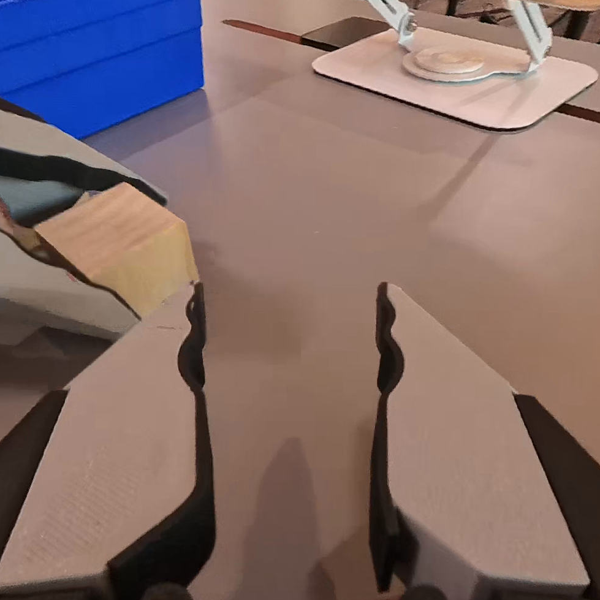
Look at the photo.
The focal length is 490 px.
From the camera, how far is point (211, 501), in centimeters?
7.5 cm
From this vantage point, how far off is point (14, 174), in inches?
9.0 in
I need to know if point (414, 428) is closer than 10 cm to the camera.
yes
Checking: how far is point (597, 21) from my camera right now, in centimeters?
255.0 cm
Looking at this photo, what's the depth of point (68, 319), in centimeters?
19.7 cm
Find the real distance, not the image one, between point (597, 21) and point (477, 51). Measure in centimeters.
266.0 cm
